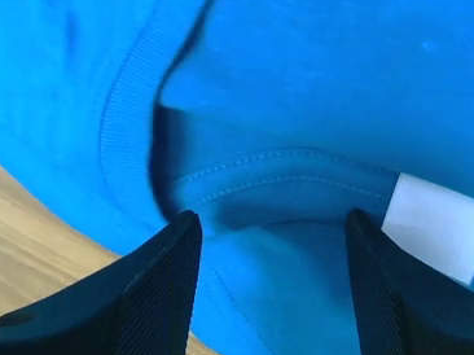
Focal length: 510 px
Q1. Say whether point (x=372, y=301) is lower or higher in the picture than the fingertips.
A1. lower

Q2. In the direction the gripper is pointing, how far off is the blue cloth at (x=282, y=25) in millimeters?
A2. 31 mm

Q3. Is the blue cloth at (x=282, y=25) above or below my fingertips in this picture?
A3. above

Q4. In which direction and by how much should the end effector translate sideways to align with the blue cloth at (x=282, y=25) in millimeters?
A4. right by 3 mm

